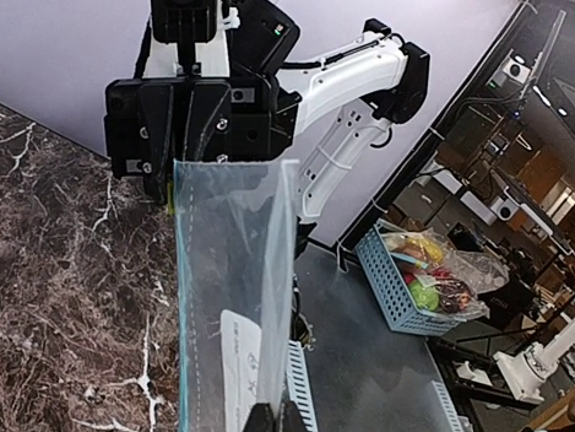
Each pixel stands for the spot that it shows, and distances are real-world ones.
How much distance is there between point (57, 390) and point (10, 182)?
321 mm

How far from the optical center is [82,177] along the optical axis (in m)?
0.623

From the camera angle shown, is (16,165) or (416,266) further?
(416,266)

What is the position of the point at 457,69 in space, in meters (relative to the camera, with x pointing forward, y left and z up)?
(0.764, -0.346, 0.289)

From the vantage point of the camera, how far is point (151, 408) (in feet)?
1.309

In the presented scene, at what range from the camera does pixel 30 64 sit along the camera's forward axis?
0.653 meters

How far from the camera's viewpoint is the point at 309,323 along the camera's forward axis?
0.692 m

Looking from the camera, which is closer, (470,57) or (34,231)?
(34,231)

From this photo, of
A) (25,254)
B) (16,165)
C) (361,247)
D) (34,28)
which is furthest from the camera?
(361,247)

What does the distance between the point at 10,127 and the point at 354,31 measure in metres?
0.632

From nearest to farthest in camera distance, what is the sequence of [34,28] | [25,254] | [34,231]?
[25,254]
[34,231]
[34,28]

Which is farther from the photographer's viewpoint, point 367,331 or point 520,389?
point 520,389

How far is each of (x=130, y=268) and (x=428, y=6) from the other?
0.684 meters

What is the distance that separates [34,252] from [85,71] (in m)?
0.391

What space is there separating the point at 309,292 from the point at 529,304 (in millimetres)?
3905

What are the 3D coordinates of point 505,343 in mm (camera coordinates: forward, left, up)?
(3214, -1896, -1110)

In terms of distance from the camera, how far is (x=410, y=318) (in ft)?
2.684

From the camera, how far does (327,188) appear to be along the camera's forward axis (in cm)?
58.7

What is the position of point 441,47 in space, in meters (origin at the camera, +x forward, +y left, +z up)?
(0.738, -0.305, 0.324)

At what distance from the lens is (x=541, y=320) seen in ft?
11.975

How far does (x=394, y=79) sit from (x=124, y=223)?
1.428 ft

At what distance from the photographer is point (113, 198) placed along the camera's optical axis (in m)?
0.636

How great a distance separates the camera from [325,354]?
652 millimetres
